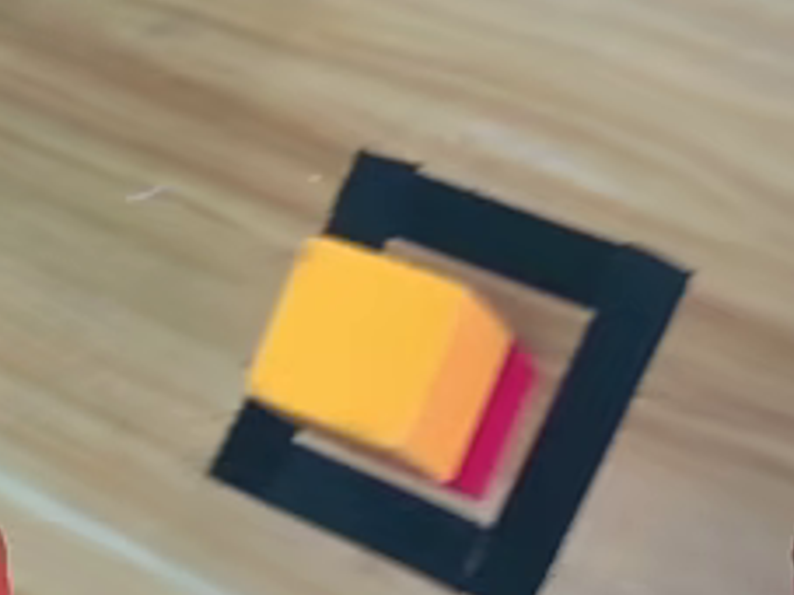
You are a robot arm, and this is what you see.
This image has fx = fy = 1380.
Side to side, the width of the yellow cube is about 53 mm.
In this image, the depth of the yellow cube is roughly 291 mm.
